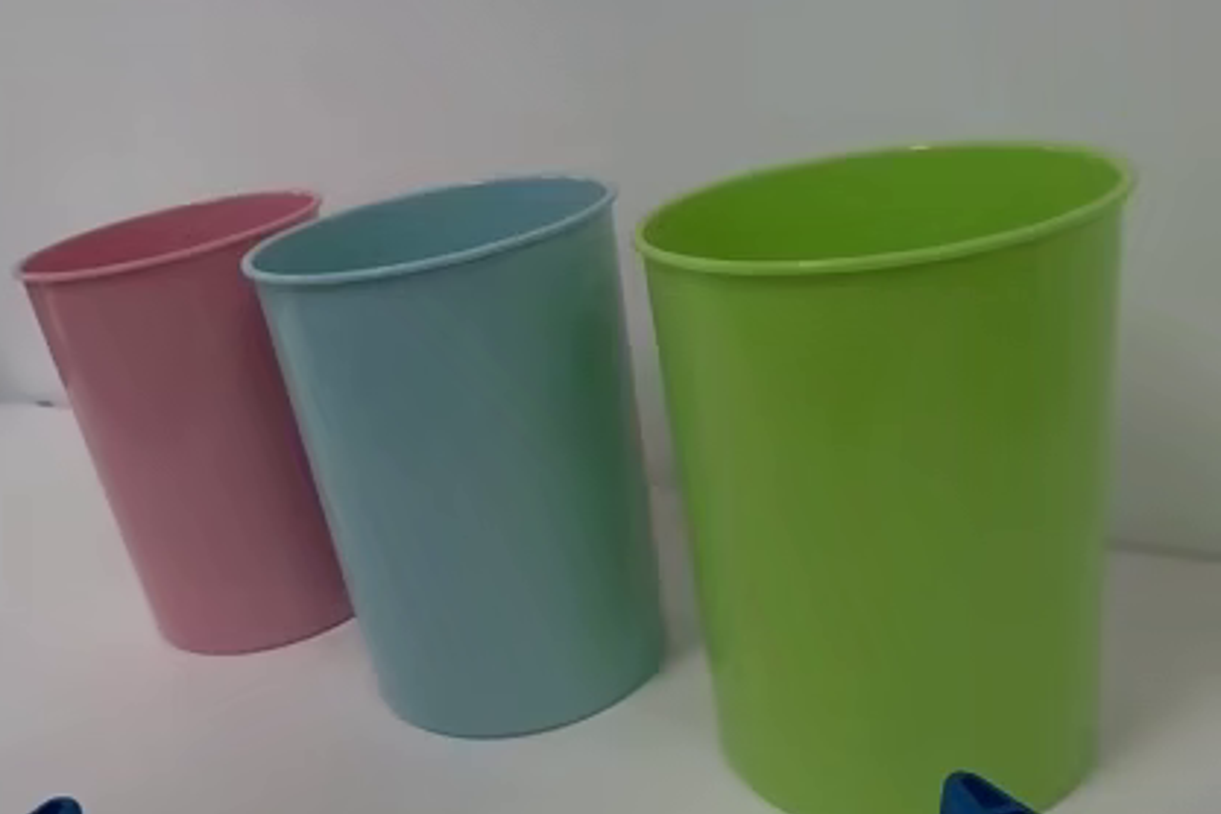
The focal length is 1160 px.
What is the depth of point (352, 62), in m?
0.723
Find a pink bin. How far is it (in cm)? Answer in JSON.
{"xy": [174, 379], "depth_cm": 57.0}
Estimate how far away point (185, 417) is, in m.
0.578
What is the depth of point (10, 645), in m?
0.696
